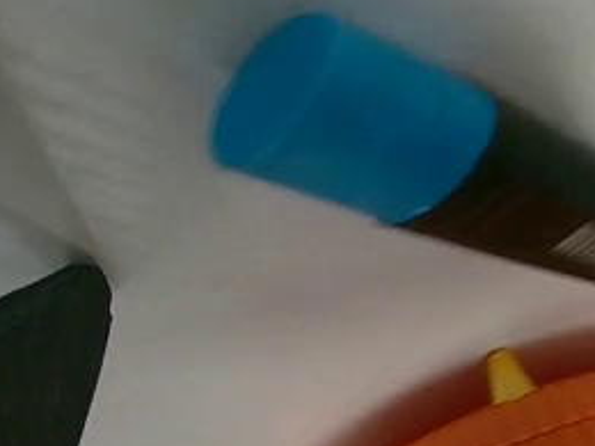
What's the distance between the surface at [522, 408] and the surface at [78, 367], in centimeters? I'd say 10.2 cm.
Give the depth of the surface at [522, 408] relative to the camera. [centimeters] Its depth is about 19.9 cm.
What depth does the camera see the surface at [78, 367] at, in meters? Approximately 0.144 m.
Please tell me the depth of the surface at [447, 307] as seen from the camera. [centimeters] The surface at [447, 307] sits about 19.1 cm away.
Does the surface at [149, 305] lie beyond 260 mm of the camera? nope
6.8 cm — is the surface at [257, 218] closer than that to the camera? nope
